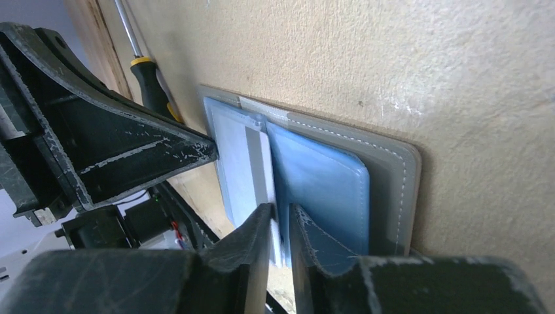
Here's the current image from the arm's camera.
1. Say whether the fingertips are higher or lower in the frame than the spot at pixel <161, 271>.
higher
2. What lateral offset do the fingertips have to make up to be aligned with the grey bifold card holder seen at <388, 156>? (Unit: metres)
0.04 m to the right
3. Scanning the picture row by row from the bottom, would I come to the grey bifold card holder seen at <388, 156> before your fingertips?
no
